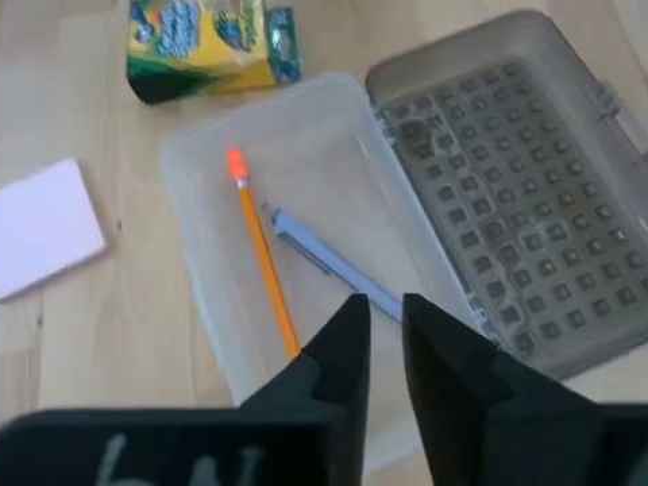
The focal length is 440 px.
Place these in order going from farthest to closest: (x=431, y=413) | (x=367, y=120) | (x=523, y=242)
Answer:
(x=367, y=120), (x=523, y=242), (x=431, y=413)

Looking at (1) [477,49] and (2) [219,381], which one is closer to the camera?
(2) [219,381]

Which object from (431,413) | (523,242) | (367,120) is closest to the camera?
(431,413)

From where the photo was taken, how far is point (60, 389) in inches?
10.67

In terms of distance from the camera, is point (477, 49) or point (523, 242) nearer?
point (523, 242)

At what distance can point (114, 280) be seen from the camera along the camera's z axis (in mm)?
290

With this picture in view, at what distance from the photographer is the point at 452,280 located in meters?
0.264

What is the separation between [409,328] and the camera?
0.093 m

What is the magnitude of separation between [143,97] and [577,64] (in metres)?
0.309

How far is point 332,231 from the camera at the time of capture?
28.7cm

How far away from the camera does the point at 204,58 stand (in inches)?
12.22

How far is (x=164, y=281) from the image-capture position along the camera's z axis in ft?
0.943

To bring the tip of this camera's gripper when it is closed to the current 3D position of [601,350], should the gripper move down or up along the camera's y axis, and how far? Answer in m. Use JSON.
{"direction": "down", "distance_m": 0.042}

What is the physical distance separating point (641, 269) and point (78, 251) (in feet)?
1.163

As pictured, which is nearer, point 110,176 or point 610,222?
point 610,222

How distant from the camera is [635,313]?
0.792 feet

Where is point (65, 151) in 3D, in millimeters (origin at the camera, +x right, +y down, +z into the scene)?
(-186, -66, 325)

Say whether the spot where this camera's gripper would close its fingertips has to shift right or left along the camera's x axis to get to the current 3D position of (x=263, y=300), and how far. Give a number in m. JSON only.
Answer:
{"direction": "left", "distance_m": 0.054}

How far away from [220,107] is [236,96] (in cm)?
1.4

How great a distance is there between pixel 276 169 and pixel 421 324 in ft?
0.765

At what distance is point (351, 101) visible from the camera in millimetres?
315

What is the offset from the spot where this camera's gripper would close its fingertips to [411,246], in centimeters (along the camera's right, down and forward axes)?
(3.9, -1.7, 16.8)

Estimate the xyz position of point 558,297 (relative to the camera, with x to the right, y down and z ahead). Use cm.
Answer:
(13.8, 3.2, 24.9)

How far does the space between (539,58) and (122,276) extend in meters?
0.324

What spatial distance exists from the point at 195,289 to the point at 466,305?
0.556ft

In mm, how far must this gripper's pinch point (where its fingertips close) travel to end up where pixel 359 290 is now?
164

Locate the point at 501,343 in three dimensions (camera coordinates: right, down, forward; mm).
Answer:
(101, 57, 242)
